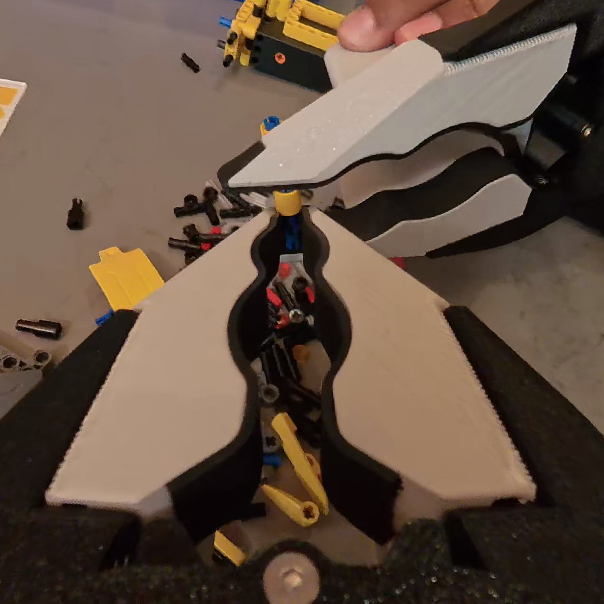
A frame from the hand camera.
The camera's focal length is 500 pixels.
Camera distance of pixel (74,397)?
7.8 centimetres.
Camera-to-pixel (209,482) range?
6.9 centimetres.
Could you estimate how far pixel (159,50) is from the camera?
33.4 centimetres.
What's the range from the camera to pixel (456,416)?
7.7 centimetres.
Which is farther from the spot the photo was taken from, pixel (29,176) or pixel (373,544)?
Pixel (29,176).
